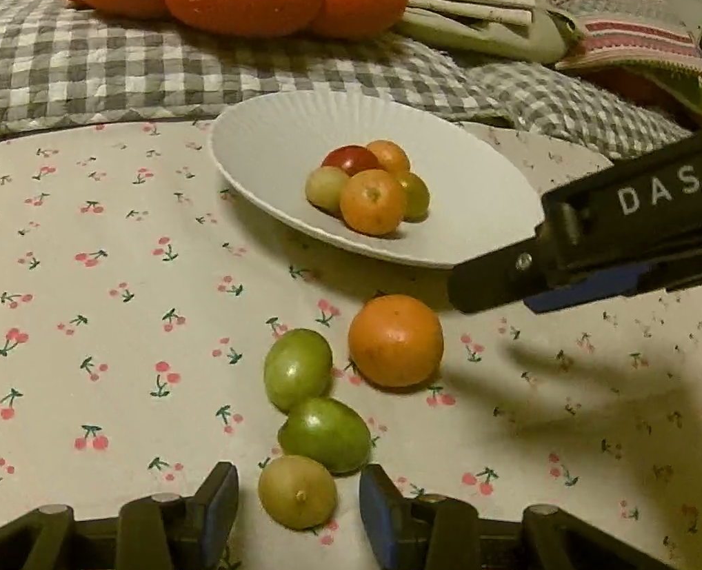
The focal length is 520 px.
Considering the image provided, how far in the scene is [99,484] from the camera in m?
0.158

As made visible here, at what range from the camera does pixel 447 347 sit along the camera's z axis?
252 mm

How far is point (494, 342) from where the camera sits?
0.262 meters

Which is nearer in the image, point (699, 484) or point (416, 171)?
point (699, 484)

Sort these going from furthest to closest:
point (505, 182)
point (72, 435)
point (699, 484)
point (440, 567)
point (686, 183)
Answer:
point (505, 182)
point (699, 484)
point (72, 435)
point (686, 183)
point (440, 567)

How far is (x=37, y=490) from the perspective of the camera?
148 millimetres

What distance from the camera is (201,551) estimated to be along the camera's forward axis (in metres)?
0.090

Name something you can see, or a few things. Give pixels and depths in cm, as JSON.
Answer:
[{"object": "grey checked quilt", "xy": [65, 64], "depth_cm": 33.0}, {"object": "white ribbed plate", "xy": [485, 216], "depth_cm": 32.4}, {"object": "yellow-green fruit", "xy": [297, 491], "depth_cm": 15.3}]

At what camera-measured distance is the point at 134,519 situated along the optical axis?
0.274ft

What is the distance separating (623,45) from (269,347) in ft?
2.272

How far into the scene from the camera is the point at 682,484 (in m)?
0.215

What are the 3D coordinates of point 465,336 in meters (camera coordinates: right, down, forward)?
(0.059, 0.026, 0.261)

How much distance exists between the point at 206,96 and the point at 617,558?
39.1 cm

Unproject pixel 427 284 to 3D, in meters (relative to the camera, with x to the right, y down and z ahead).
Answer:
(0.043, -0.001, 0.284)

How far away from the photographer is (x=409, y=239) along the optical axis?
0.298 metres

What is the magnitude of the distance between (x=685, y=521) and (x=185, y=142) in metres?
0.392

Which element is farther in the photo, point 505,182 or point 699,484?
point 505,182

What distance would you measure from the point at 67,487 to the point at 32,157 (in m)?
0.261
